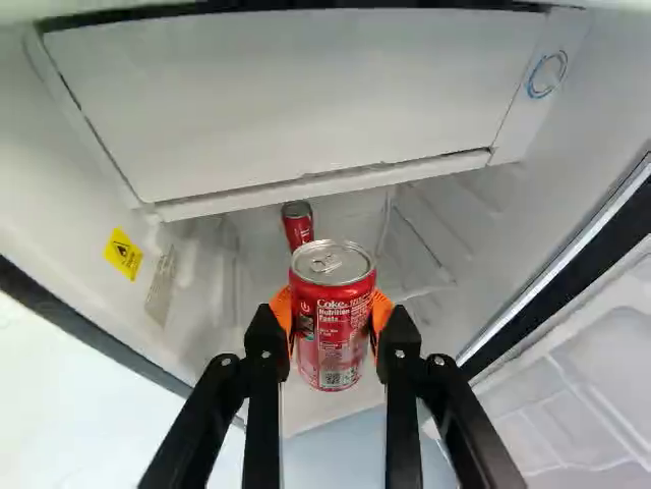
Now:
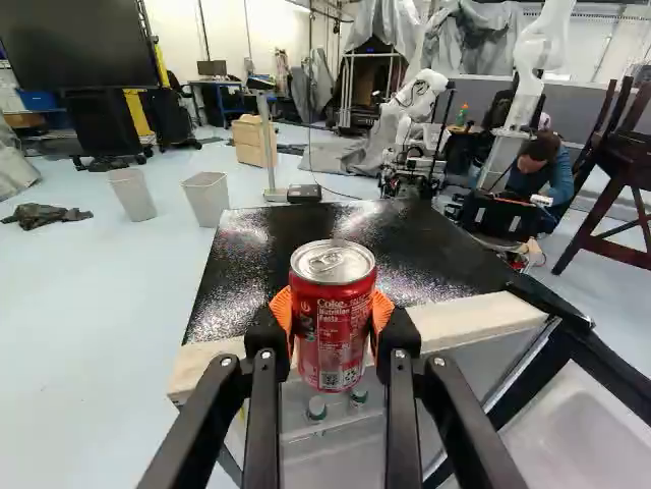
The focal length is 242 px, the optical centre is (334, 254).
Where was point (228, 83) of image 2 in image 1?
out of view
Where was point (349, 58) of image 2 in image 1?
out of view
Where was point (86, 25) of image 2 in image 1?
out of view
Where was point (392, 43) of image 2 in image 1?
out of view
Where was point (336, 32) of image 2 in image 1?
out of view
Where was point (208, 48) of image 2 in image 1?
out of view
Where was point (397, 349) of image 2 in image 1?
on the gripper
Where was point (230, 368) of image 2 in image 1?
on the gripper
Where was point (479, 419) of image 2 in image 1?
on the gripper
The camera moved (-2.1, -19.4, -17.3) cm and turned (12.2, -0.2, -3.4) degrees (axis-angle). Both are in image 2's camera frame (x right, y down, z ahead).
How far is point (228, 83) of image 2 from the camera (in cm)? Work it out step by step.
In image 1: out of view, so can't triangulate
Estimated depth ≈ 495.2 cm
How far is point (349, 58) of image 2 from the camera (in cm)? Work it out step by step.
In image 1: out of view, so can't triangulate
Estimated depth ≈ 428.8 cm
